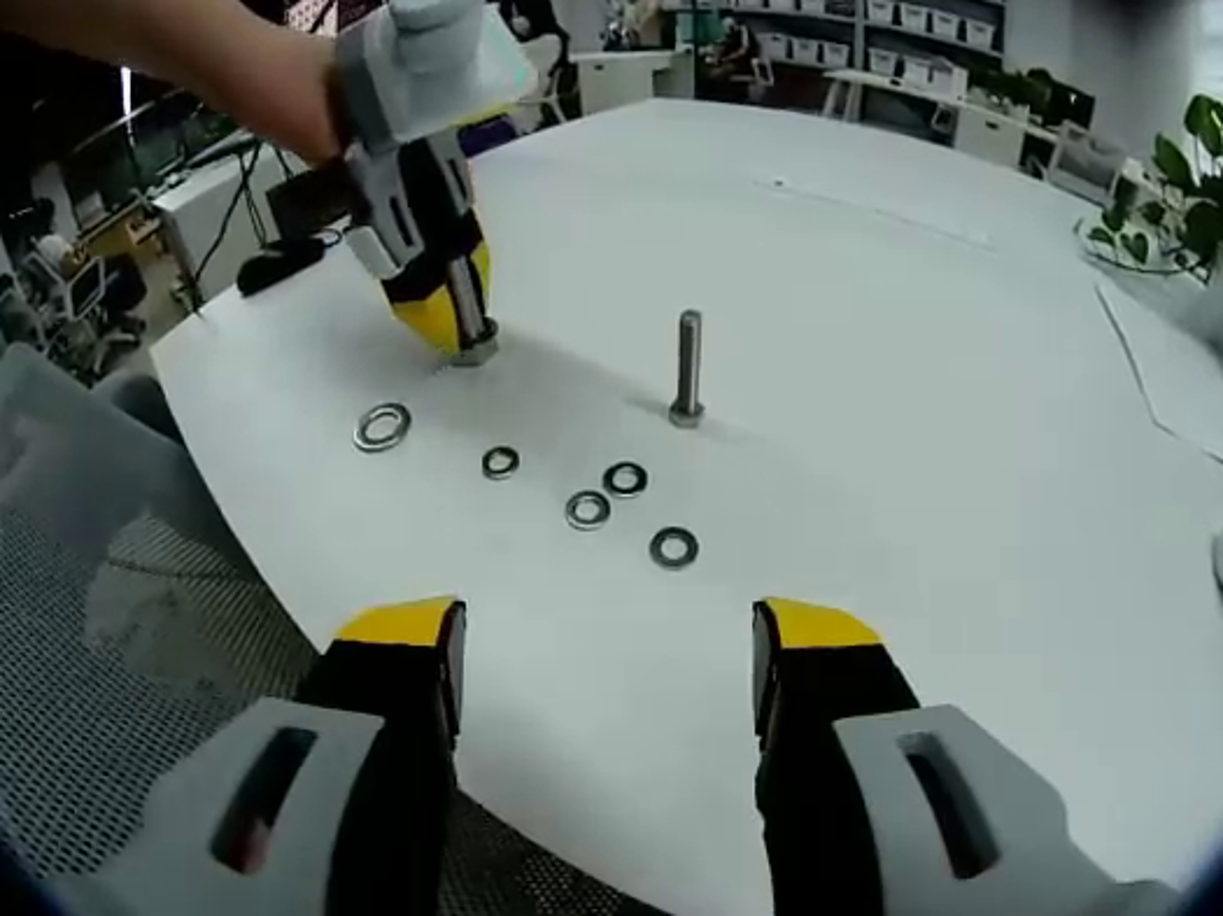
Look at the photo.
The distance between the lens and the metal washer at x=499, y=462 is 9.1 inches.
